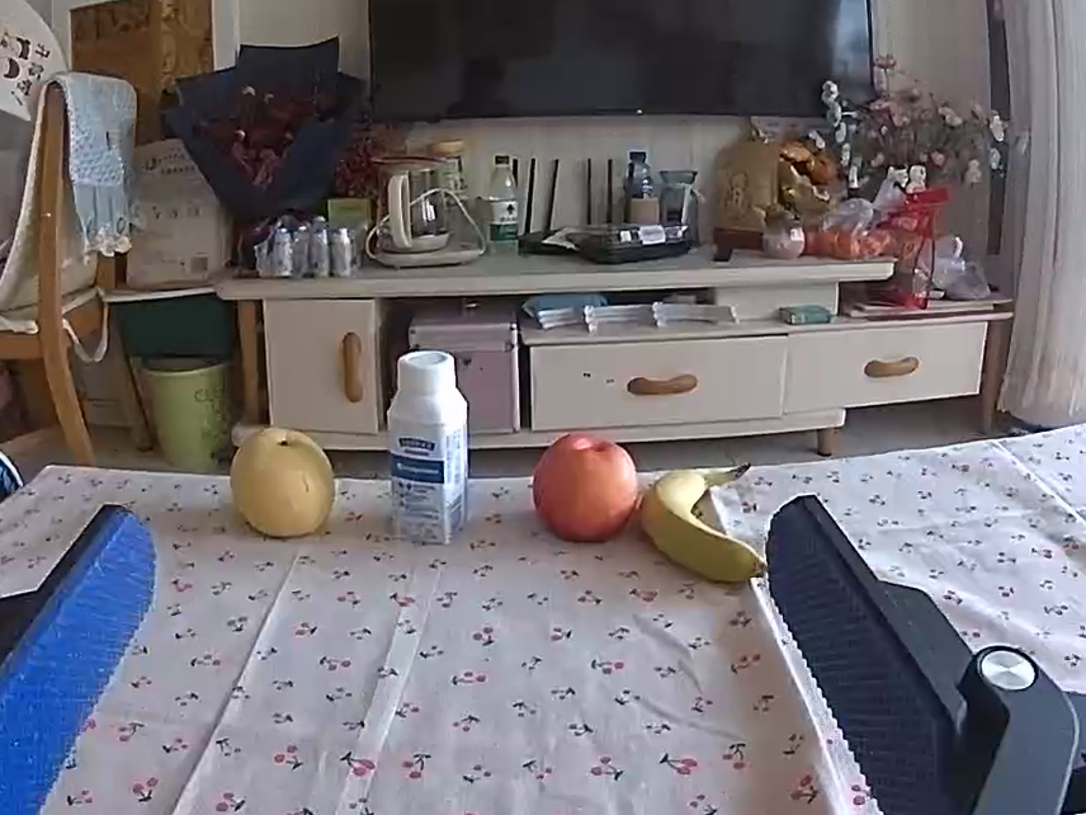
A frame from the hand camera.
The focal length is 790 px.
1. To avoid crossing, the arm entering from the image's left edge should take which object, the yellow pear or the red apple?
the yellow pear
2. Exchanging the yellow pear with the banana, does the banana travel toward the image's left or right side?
left
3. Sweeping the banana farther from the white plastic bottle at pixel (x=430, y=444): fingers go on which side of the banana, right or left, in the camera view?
left
